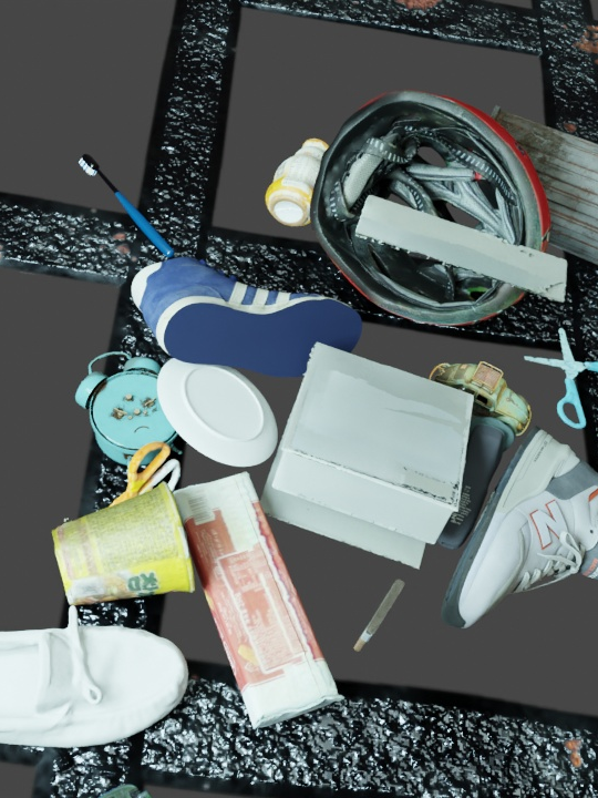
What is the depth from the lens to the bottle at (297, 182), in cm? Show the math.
Edge pixels: (309, 138), (287, 226)
True size across the view ≈ 10.3 cm
Apparent size = √((309 − 287)² + (226 − 138)²) = 91 px
Focal length ≈ 1020 px
Distance = focal length × true size ÷ apparent size = 1020 × 10.3 ÷ 91 = 115.5 cm
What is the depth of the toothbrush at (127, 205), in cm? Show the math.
Edge pixels: (81, 156), (171, 258)
True size across the view ≈ 15.2 cm
Apparent size = √((171 − 81)² + (258 − 156)²) = 136 px
Distance = focal length × true size ÷ apparent size = 1020 × 15.2 ÷ 136 = 114.0 cm
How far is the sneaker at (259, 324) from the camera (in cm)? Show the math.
Edge pixels: (130, 286), (353, 349)
True size across the view ≈ 23.7 cm
Apparent size = √((353 − 130)² + (349 − 286)²) = 232 px
Distance = focal length × true size ÷ apparent size = 1020 × 23.7 ÷ 232 = 104.2 cm
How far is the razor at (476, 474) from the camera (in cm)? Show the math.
Edge pixels: (495, 417), (457, 549)
True size across the view ≈ 13.3 cm
Apparent size = √((495 − 457)² + (549 − 417)²) = 137 px
Distance = focal length × true size ÷ apparent size = 1020 × 13.3 ÷ 137 = 99.0 cm
